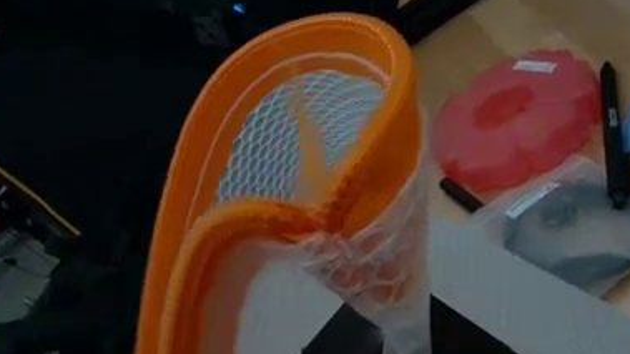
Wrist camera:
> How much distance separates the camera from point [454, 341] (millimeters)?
Depth: 74 mm.
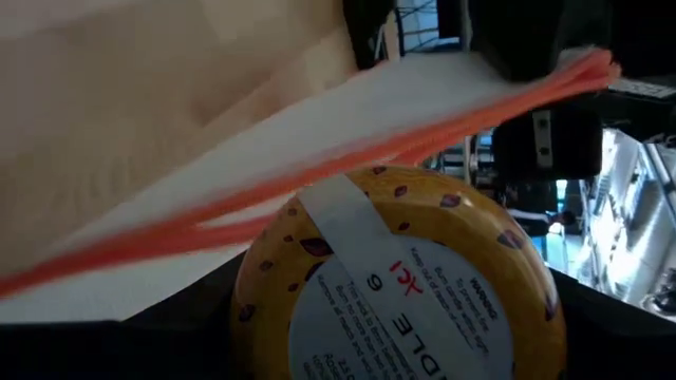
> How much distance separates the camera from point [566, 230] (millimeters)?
Depth: 4032 mm.
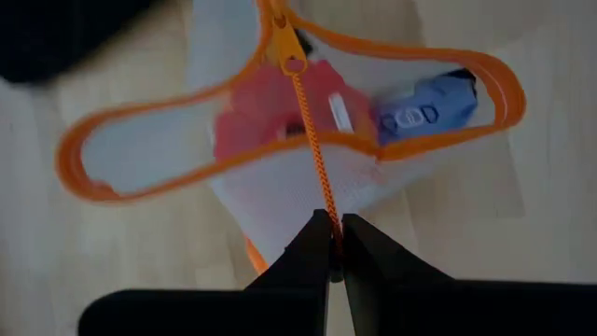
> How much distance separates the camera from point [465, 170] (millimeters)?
Depth: 247 mm.
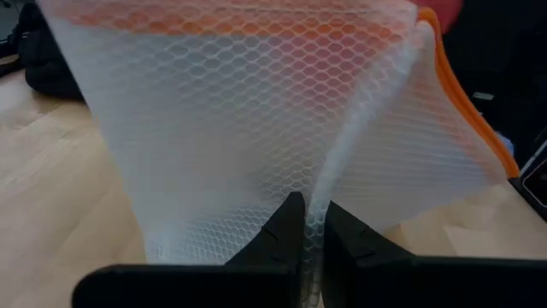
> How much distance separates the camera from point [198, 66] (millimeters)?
Depth: 100 mm.
